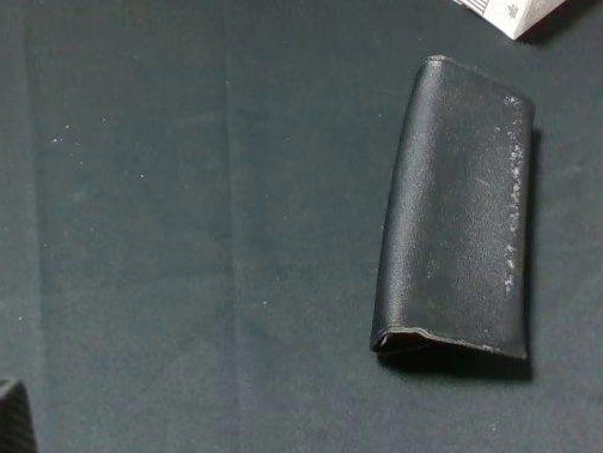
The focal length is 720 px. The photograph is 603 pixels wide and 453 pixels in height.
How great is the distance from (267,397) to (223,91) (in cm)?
20.1

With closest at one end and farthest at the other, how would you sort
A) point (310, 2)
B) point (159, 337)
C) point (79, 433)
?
point (79, 433) → point (159, 337) → point (310, 2)

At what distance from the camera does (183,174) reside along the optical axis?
1.409 feet

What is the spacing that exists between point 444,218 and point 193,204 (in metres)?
0.144

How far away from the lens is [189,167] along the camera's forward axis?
432 mm

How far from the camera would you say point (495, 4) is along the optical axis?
1.561 feet

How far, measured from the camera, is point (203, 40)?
485mm

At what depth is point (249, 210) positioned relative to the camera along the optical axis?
1.366 feet

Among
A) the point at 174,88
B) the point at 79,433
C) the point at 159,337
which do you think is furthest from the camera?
the point at 174,88

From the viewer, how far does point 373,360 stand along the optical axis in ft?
1.211

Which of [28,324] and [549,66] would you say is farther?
[549,66]

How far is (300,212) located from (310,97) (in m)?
0.086

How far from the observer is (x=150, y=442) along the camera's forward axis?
1.143 ft

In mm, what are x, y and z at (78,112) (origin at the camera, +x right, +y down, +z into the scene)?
(-138, -71, 454)

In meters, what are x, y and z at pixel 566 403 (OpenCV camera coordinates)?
(0.130, 0.087, 0.357)

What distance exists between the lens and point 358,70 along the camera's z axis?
47.1 cm

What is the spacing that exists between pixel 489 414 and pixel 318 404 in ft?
0.274

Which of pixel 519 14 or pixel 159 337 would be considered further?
pixel 519 14

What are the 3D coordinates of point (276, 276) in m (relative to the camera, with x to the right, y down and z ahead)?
(-0.013, 0.027, 0.394)

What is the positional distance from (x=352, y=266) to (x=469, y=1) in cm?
21.3

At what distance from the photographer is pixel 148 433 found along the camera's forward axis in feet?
1.151

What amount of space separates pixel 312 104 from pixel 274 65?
0.136 ft

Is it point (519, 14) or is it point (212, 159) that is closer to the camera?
point (212, 159)
